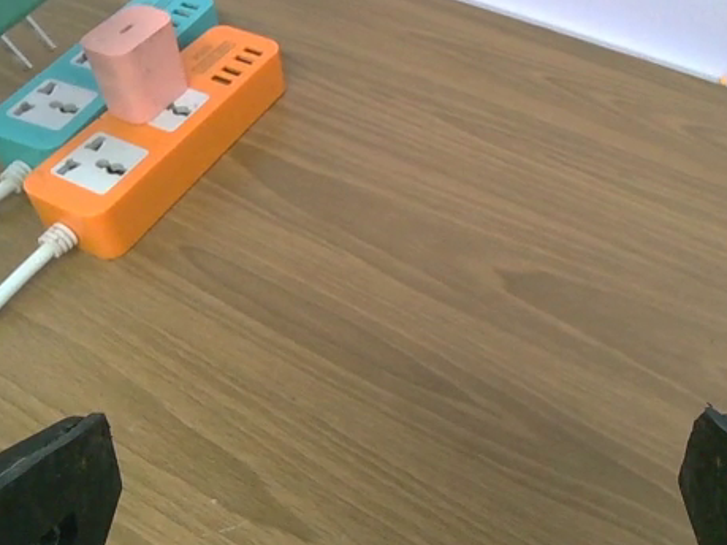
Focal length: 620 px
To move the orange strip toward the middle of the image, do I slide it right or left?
right
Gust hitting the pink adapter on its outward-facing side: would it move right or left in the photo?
right
